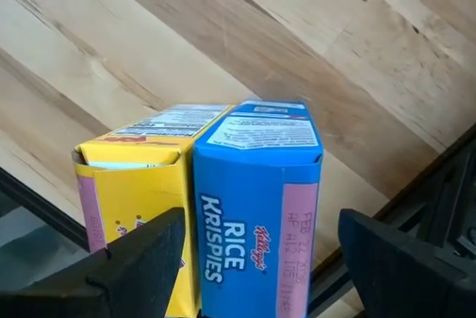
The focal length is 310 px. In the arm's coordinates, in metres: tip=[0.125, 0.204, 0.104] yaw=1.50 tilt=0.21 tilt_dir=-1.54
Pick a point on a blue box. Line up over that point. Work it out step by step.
Blue box: at (258, 151)
Going straight down, the gripper lands at: (258, 222)
Error right in the image ~ 0.000 m
Error up in the image ~ 0.027 m
Image right, in the arm's axes = (cos(yaw), sin(yaw)) = (cos(1.50), sin(1.50)) = (0.071, 0.997)
Image up, in the arm's axes = (-sin(yaw), cos(yaw)) = (-0.997, 0.071)
Move = error right * image right + error up * image up = 0.000 * (0.071, 0.997) + 0.027 * (-0.997, 0.071) = (-0.027, 0.002) m
Goal = tip + move = (0.125, 0.204) + (-0.027, 0.002) = (0.098, 0.206) m
Distance to move = sqrt((-0.027)**2 + 0.002**2) = 0.027 m
Lined up already (within 0.02 m)? 0.027 >= 0.02, so no
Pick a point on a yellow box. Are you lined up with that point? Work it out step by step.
Yellow box: at (133, 163)
Going straight down, the gripper lands at: (258, 222)
Error right in the image ~ -0.042 m
Error up in the image ~ 0.022 m
Image right, in the arm's axes = (cos(yaw), sin(yaw)) = (cos(1.50), sin(1.50)) = (0.071, 0.997)
Image up, in the arm's axes = (-sin(yaw), cos(yaw)) = (-0.997, 0.071)
Move = error right * image right + error up * image up = -0.042 * (0.071, 0.997) + 0.022 * (-0.997, 0.071) = (-0.025, -0.040) m
Goal = tip + move = (0.125, 0.204) + (-0.025, -0.040) = (0.100, 0.164) m
Distance to move = sqrt((-0.025)**2 + (-0.040)**2) = 0.047 m
Lined up (within 0.02 m)? 0.047 >= 0.02, so no
